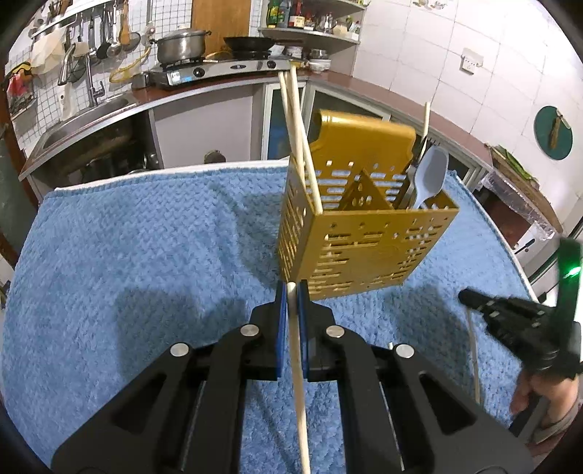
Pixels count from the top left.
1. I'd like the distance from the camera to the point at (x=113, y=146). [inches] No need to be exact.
about 26 in
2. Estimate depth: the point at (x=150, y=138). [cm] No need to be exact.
about 75 cm
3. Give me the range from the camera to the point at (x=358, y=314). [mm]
about 227 mm
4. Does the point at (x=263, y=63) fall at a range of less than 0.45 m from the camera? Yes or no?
no
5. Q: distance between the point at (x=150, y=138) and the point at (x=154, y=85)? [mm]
about 380 mm
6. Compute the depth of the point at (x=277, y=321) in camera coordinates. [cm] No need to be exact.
about 9 cm
